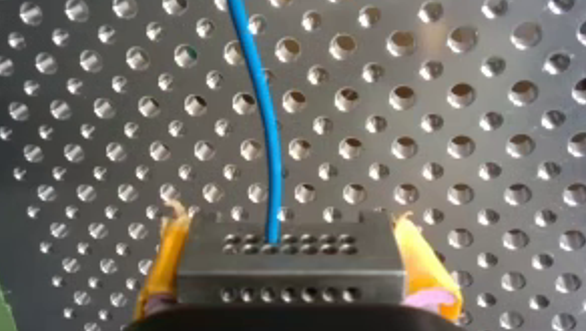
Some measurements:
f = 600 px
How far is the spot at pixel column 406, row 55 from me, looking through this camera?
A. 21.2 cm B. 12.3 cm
A
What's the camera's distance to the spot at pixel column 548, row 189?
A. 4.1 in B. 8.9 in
B
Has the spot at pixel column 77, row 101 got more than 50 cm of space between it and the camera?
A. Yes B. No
B
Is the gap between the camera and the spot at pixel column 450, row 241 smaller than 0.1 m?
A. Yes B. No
B
